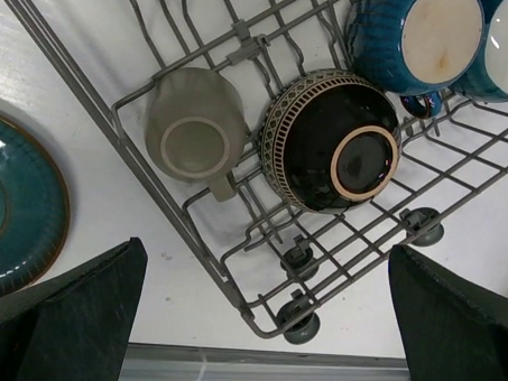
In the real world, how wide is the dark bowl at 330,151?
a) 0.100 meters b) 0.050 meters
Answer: a
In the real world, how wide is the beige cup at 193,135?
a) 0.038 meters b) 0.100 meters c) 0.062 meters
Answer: c
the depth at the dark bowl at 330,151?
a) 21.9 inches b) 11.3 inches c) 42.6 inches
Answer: b
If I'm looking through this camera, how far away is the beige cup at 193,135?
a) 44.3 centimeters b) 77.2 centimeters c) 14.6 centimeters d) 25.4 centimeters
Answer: d
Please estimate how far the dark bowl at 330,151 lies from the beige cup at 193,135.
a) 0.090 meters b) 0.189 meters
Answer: a
